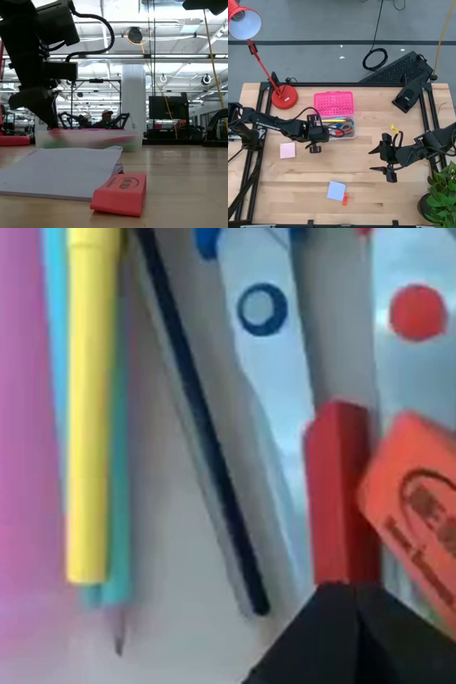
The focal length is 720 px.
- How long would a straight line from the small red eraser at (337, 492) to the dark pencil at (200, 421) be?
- 4cm
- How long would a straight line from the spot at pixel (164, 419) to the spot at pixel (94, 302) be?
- 3cm
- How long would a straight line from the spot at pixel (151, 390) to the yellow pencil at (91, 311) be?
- 2cm
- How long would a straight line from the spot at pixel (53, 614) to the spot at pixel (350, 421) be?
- 8cm
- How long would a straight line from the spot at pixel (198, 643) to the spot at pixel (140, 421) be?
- 5cm
